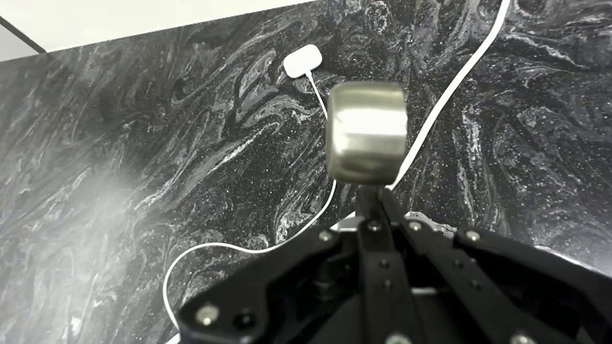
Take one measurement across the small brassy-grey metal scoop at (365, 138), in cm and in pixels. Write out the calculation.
Real size ~ 4.1 cm
Opposite edges: (364, 184), (368, 81)
Size in the image = sqrt((368 - 364)**2 + (184 - 81)**2) = 103 px
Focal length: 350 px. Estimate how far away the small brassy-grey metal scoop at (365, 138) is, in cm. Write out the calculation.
Distance = focal length * real size / size in the image = 350 * 4.1 / 103 = 13.9 cm
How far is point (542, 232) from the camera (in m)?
0.34
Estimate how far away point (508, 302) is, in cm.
8.1
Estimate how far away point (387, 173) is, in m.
0.14
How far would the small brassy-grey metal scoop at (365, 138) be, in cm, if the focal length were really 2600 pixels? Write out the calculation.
Distance = focal length * real size / size in the image = 2600 * 4.1 / 103 = 103.5 cm
